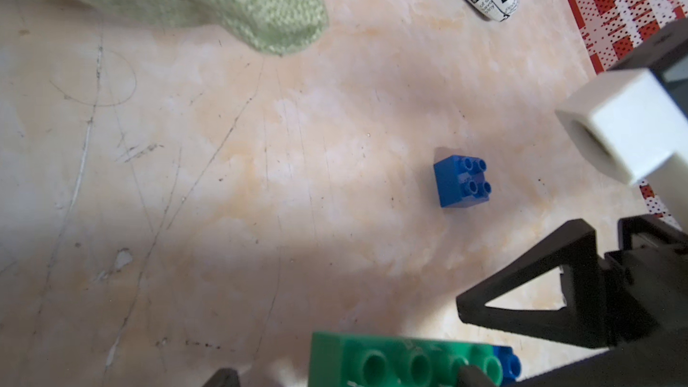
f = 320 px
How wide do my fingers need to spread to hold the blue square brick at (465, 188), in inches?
1.4 inches
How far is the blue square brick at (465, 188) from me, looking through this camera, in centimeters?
21.9 centimeters
